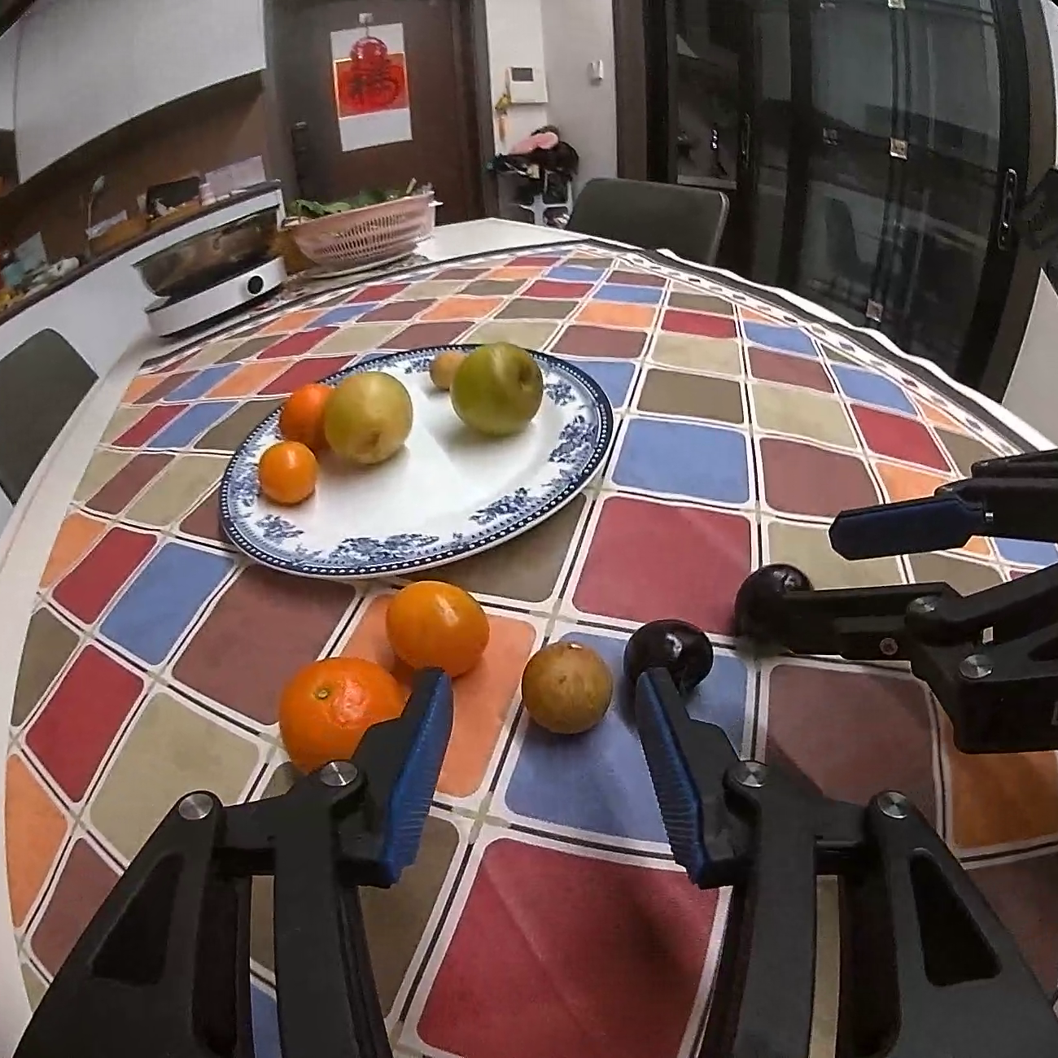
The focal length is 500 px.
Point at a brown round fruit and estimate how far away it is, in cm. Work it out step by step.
Location: (568, 688)
Opposite edges: (558, 734), (576, 642)
Size in the image = sqrt((576 - 558)^2 + (734 - 642)^2) = 94 px
True size ≈ 2.7 cm
Depth = focal length * true size / size in the image = 500 * 2.7 / 94 = 14.4 cm
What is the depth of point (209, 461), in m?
0.277
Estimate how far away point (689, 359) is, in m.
0.338
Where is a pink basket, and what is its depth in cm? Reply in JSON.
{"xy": [363, 229], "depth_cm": 57.4}
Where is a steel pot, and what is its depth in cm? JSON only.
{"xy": [212, 277], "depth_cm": 53.1}
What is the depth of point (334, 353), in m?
0.388
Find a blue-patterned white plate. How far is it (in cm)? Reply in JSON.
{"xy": [420, 554], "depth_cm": 18.7}
